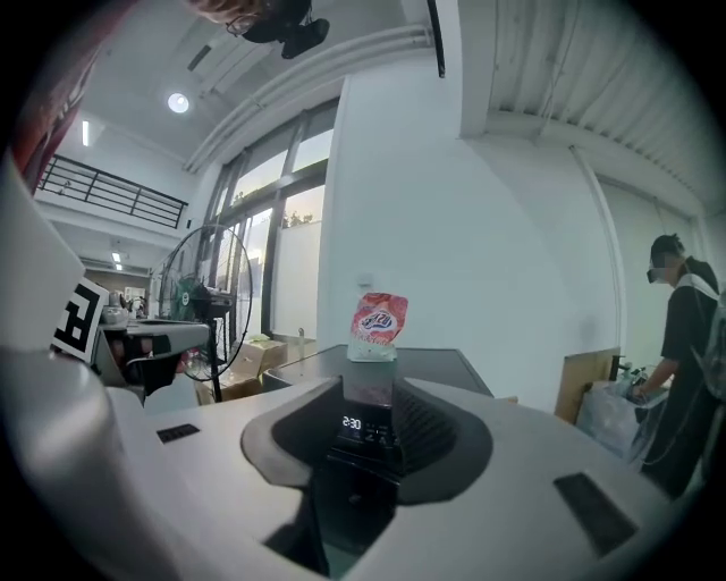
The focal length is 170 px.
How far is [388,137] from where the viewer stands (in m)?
1.243

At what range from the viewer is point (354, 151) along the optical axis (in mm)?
1345

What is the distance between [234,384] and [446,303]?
162.5cm

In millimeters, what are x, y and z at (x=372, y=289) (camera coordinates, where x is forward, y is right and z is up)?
(1172, 42, 27)

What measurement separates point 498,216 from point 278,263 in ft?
7.299

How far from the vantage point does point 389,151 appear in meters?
1.224

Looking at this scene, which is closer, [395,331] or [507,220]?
[395,331]

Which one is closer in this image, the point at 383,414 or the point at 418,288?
the point at 383,414

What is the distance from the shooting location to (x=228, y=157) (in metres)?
2.908

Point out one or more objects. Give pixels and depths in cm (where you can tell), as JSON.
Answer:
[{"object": "lit display", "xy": [354, 423], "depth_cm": 31.4}, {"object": "person", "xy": [686, 342]}]

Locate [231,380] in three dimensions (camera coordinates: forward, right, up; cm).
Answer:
(106.9, -105.9, -68.3)

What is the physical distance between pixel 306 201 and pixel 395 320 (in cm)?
199.2

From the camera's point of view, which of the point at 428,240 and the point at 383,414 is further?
the point at 428,240

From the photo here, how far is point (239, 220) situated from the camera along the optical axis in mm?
2414

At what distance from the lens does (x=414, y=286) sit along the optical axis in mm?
1081

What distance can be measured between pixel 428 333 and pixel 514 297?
593 mm

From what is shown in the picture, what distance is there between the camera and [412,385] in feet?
0.307

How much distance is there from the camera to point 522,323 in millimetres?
842
